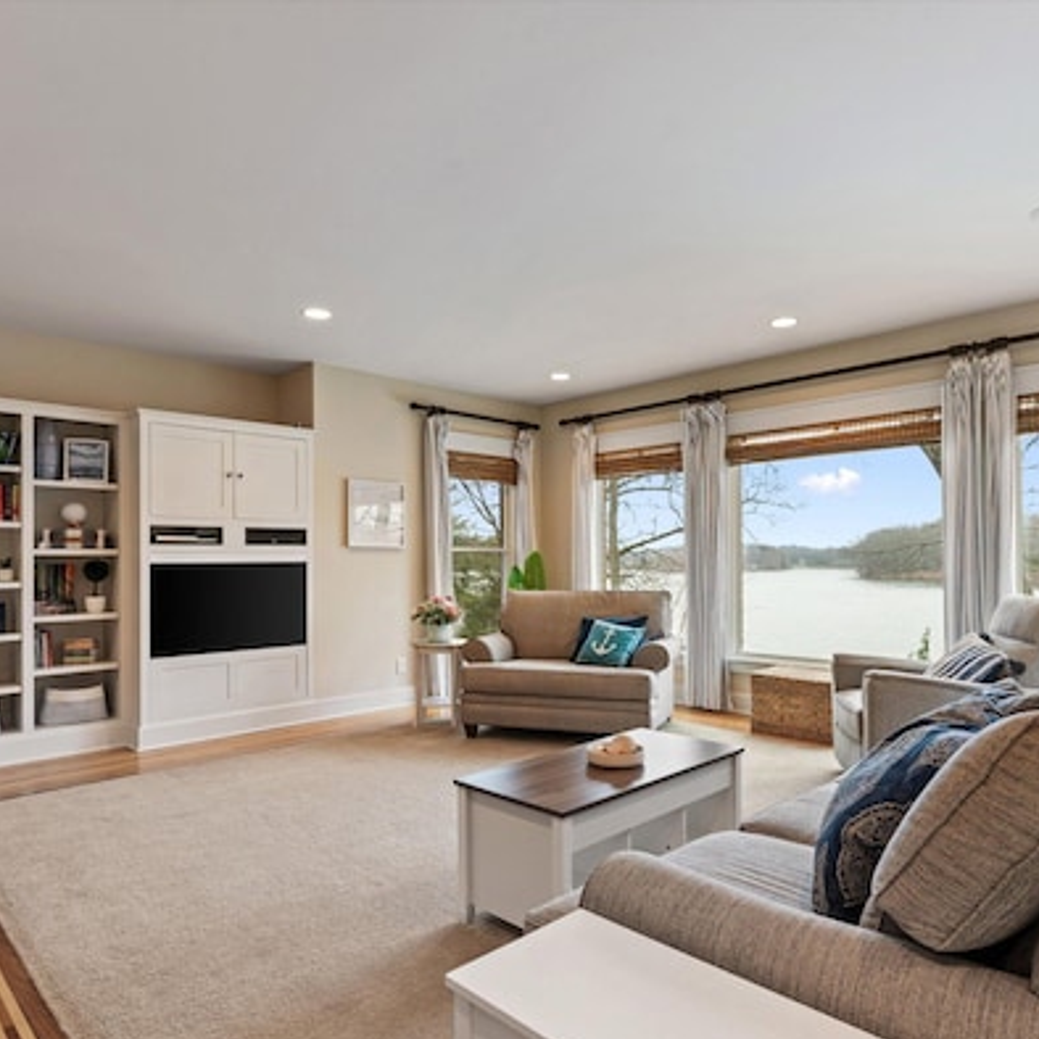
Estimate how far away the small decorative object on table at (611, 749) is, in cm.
272.9
